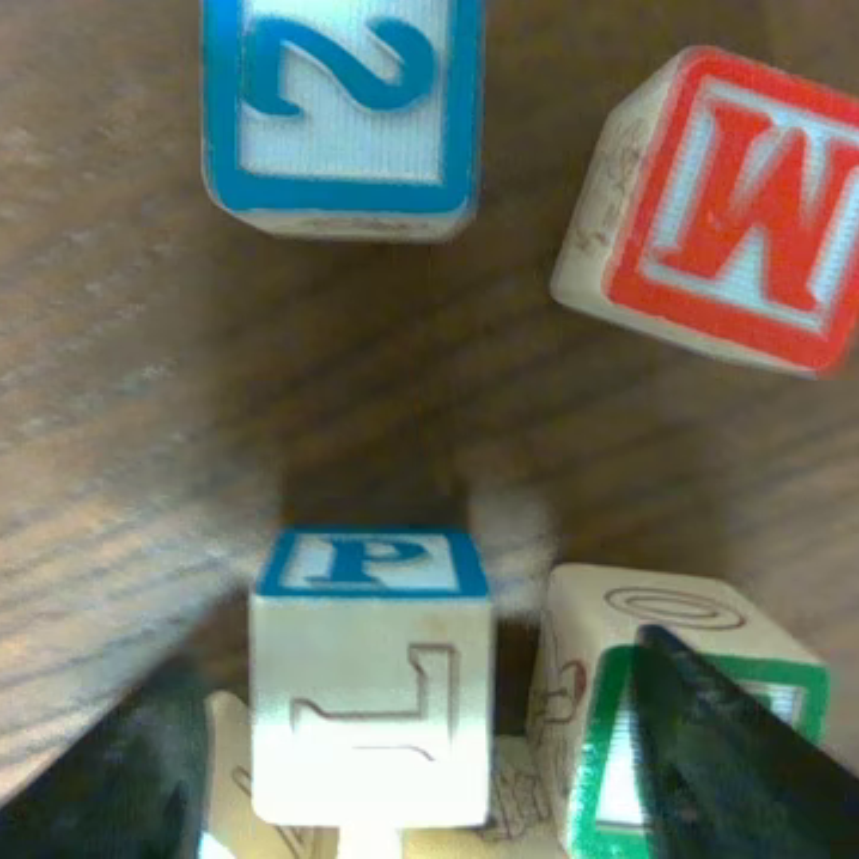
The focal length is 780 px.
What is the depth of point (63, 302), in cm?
11.9
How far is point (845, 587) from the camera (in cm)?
12.7
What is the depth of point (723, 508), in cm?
12.4
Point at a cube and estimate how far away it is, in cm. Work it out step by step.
Location: (369, 599)
Edges: (252, 679), (491, 679)
Span in the image = 491 - 252 = 239 px
Real span ≈ 2.9 cm
Distance = focal length × real span / span in the image = 780 × 2.9 / 239 = 9.5 cm
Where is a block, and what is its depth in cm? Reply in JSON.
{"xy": [752, 178], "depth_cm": 8.7}
